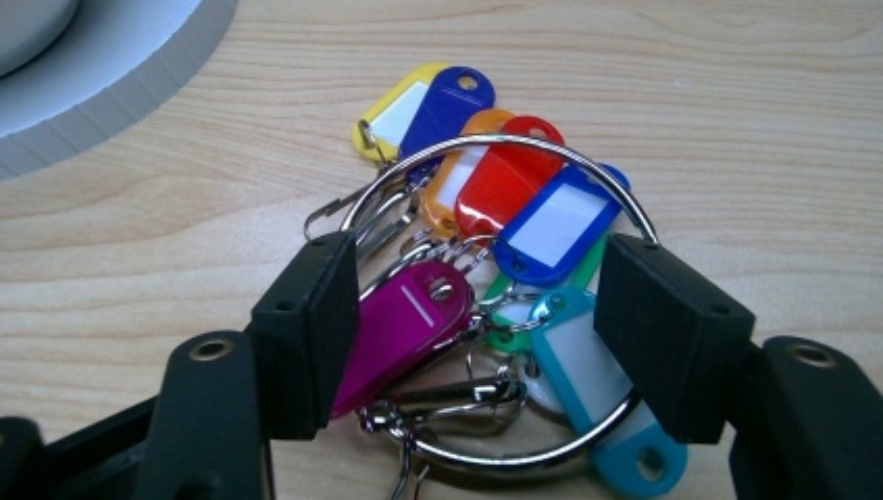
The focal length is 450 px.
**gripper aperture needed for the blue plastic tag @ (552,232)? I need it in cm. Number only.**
1.9

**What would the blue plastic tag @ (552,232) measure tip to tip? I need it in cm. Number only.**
3.0

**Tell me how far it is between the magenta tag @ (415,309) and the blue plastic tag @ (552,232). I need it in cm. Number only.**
4.2

